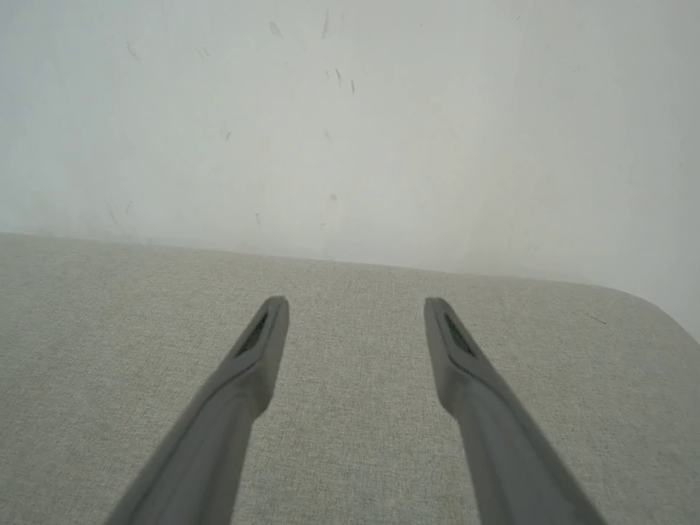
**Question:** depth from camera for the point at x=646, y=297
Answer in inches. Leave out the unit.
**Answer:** 22.2

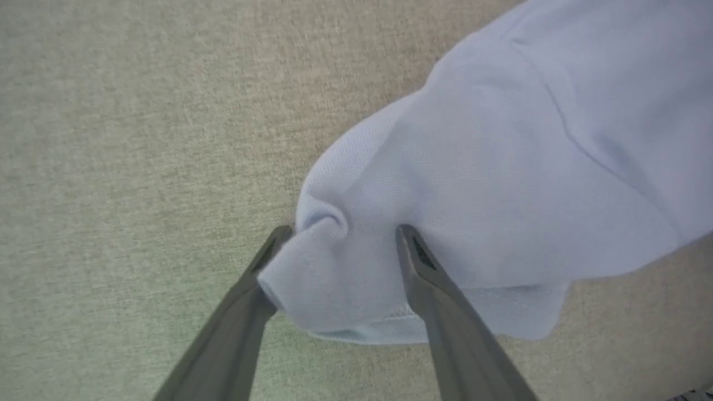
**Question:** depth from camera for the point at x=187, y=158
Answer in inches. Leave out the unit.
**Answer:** 4.0

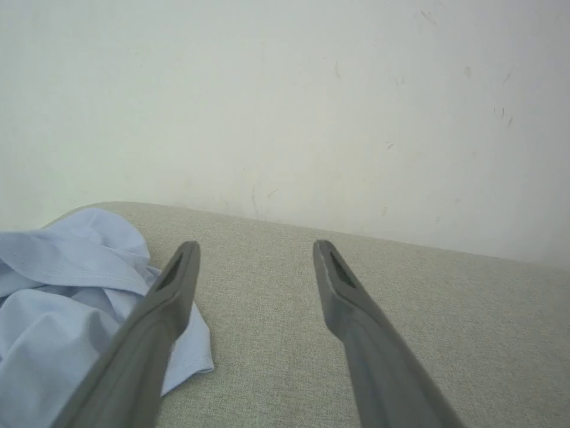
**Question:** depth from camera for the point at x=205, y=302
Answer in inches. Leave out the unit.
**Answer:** 11.3

